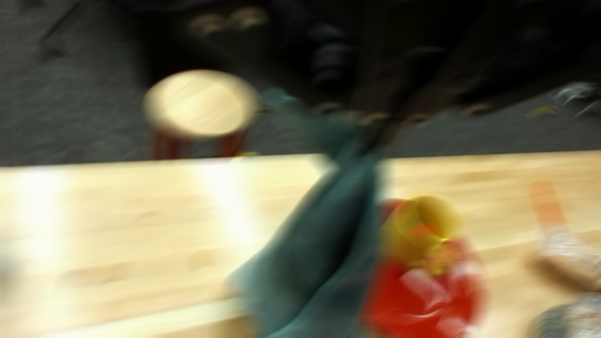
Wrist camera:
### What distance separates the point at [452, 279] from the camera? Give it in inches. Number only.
18.9

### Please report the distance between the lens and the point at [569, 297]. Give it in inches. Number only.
20.8

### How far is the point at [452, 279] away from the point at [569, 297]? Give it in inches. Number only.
8.3

